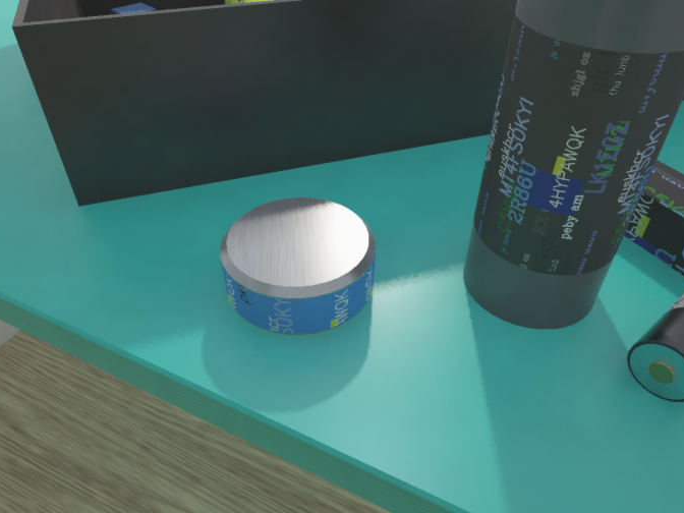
At what distance from the camera does point (228, 152) appear, in mm? -> 393 millimetres
Compute the depth difference, point (20, 143) minus the can at pixel (298, 265). Use mm. -> 163 millimetres
What is the distance between the camera and point (18, 356), in mm? -> 1391 millimetres
Say the depth of point (99, 196). Use mm. -> 381 millimetres
Work out which of point (242, 4) and point (264, 258) is closer to the camera. -> point (264, 258)
